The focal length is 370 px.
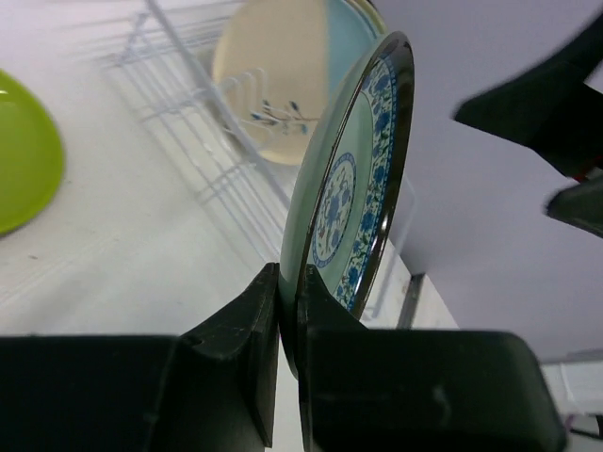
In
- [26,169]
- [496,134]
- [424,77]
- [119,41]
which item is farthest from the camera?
[424,77]

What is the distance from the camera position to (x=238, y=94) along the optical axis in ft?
1.520

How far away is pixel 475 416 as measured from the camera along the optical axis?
0.029m

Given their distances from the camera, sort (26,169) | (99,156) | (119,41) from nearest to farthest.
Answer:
(26,169) → (99,156) → (119,41)

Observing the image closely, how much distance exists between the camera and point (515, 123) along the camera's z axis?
0.792 feet

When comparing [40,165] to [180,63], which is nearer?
[40,165]

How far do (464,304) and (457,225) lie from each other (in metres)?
0.211

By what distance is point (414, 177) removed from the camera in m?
0.729

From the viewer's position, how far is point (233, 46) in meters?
0.440

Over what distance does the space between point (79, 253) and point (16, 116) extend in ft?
0.387

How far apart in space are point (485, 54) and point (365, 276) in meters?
0.529

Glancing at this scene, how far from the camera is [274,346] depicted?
11.8cm

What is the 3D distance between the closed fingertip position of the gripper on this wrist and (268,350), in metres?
0.054

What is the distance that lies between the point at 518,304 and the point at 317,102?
0.644 metres

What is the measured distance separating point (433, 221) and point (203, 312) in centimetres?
54.4

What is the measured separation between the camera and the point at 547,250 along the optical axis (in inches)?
27.80

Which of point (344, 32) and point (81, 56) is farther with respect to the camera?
point (344, 32)

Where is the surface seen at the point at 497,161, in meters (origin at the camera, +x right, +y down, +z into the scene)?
(0.347, -0.125, 0.657)

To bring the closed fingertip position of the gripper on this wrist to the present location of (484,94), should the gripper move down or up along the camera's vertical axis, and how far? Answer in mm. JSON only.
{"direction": "up", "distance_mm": 101}

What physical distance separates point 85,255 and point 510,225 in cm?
70.9

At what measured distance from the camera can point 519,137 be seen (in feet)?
0.820

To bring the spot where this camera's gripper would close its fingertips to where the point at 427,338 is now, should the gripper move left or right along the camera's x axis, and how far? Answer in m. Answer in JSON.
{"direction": "right", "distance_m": 0.017}

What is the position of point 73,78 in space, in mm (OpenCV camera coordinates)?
(-221, -146, 349)

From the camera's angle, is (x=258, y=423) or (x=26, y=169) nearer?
(x=258, y=423)

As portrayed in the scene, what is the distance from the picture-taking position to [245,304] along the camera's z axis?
0.321 feet

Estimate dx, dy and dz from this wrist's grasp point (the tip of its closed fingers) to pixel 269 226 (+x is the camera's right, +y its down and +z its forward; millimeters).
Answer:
(-40, -22, 348)

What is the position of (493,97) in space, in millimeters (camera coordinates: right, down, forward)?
(117, -83, 226)
